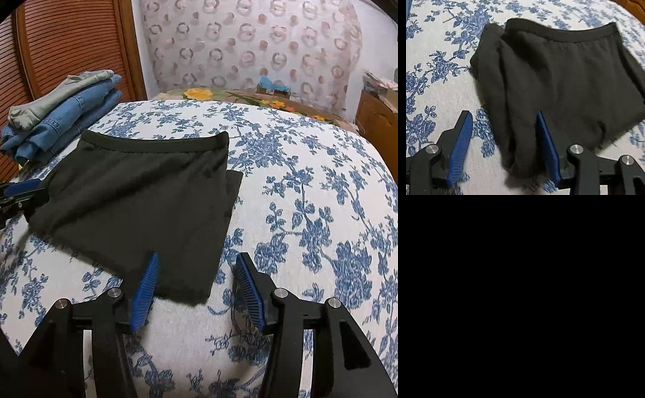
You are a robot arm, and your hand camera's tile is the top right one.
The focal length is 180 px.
1. Estimate the true distance between the spot at (621,78) and the spot at (518,172). [centimeters]
14.6
2. Does the gap between the lens and the spot at (580,138) exceed 20 centimetres? Yes or no?
no
3. Guess how far the spot at (621,78) is from the lens. [centimeters]
17.9
4. how much behind the spot at (440,60) is the spot at (569,11)
[centimeters]
13.5
5. Estimate the distance between the camera and the spot at (518,172). [centimeters]
11.5
6. How far off is the spot at (447,185) from whoever took this picture (centimeters)?
6.5
